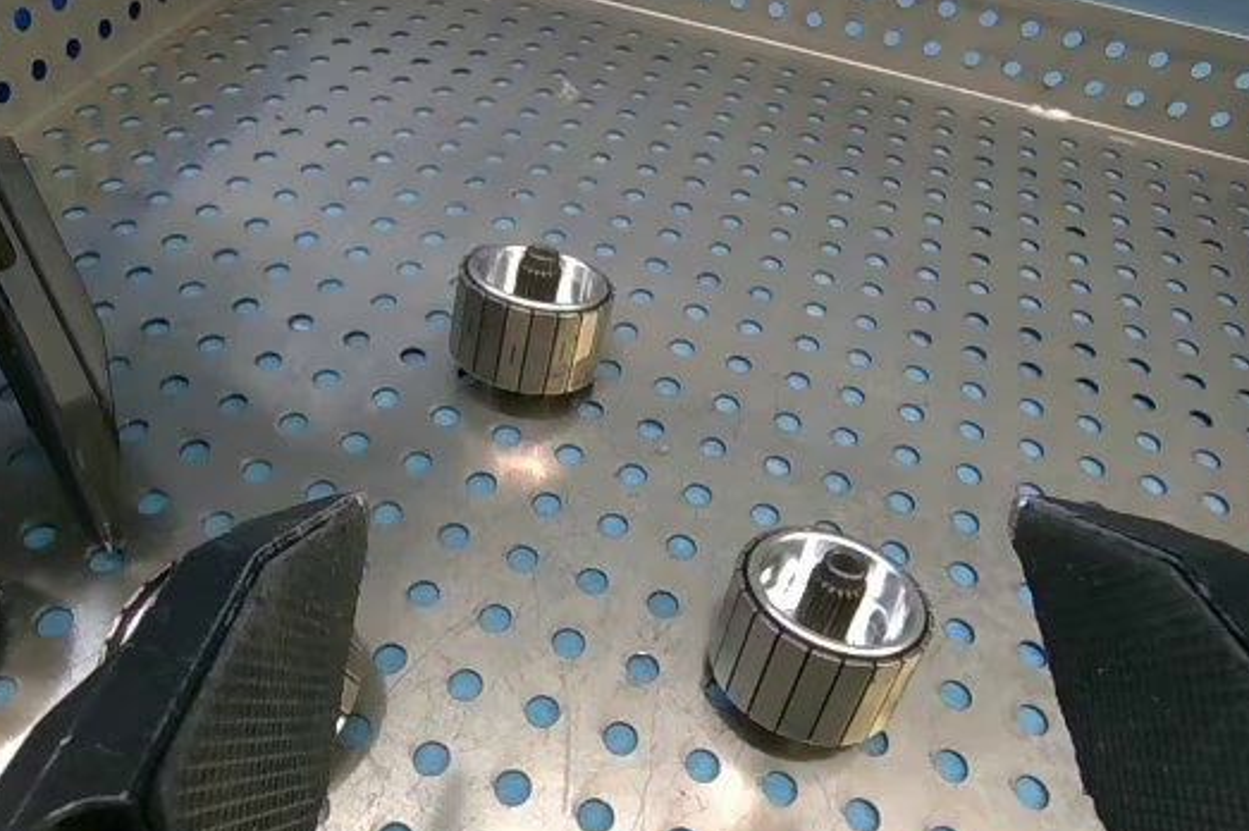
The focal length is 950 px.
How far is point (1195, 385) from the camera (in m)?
0.26
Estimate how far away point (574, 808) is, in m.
0.16
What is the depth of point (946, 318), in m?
0.26
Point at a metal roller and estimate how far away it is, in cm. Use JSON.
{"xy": [817, 648], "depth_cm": 15.8}
